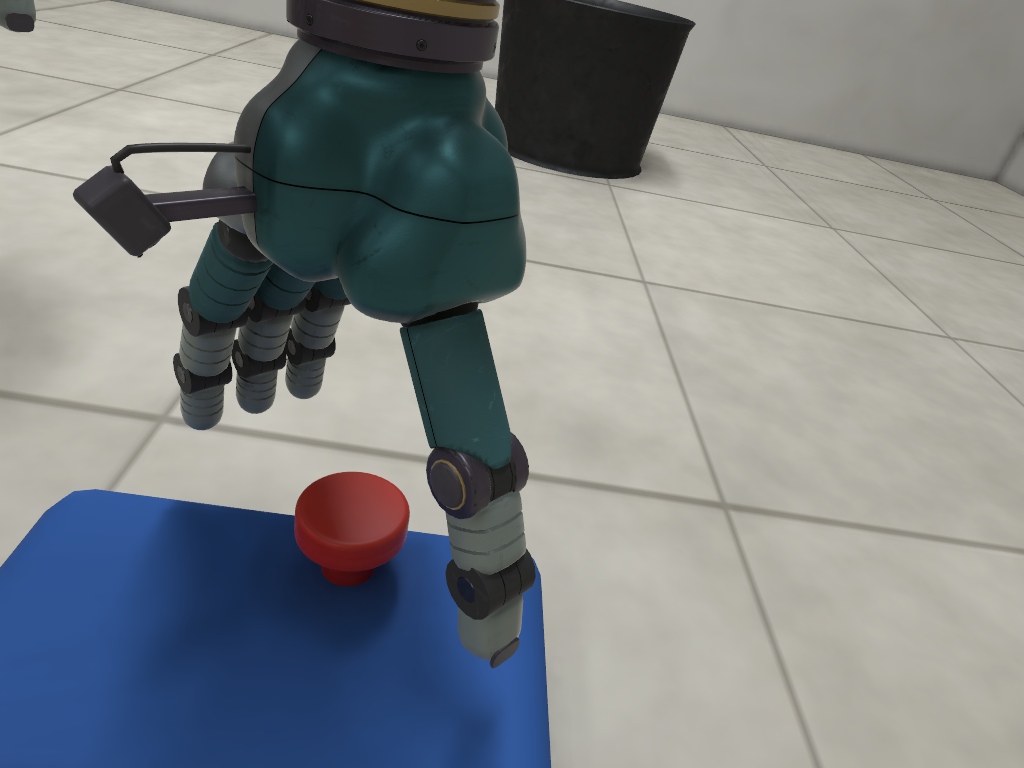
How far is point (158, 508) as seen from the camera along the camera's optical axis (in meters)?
0.466

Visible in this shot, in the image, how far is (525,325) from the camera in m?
1.052

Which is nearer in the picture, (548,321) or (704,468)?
(704,468)

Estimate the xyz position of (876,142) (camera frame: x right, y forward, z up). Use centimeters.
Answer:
(148.6, 289.2, 98.5)

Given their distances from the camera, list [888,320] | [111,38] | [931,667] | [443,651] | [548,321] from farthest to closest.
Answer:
[111,38]
[888,320]
[548,321]
[931,667]
[443,651]

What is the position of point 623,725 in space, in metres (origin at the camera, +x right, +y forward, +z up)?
(0.083, 0.531, -0.255)

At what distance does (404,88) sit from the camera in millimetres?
265

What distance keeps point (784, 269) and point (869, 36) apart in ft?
5.856

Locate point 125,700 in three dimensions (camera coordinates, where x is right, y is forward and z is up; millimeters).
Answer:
(-194, 356, -159)

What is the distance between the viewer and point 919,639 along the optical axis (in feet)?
2.175

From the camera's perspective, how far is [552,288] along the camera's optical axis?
1.184 metres

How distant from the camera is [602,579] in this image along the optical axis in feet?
2.137

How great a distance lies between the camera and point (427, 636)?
0.421m

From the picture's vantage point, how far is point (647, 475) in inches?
31.40

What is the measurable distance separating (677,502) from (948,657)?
0.279 meters

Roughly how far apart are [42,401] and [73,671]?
0.446 meters

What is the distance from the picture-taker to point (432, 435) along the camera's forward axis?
313mm

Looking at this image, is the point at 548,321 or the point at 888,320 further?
the point at 888,320

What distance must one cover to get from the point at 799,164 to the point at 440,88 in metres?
2.536

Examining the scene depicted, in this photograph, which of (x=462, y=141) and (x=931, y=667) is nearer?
(x=462, y=141)

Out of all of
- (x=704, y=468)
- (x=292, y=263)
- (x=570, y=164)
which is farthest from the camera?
(x=570, y=164)

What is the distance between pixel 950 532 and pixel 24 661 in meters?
0.879

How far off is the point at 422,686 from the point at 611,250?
1115 millimetres
